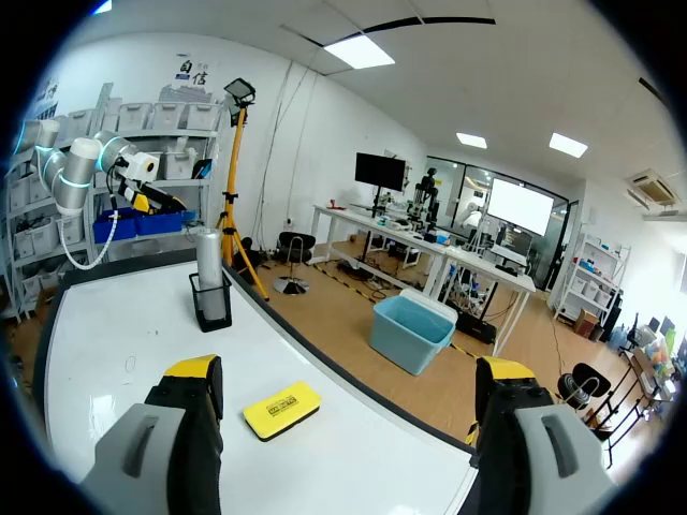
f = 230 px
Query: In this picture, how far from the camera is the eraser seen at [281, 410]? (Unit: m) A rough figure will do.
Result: 0.25 m
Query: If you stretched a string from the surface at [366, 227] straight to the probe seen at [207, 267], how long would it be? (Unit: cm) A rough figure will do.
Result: 182 cm
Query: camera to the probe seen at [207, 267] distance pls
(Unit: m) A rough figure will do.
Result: 0.35 m
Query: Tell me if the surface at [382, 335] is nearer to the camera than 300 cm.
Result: yes
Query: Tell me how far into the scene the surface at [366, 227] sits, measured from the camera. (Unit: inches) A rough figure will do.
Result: 82 in
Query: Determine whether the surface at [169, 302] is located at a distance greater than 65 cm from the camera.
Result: no
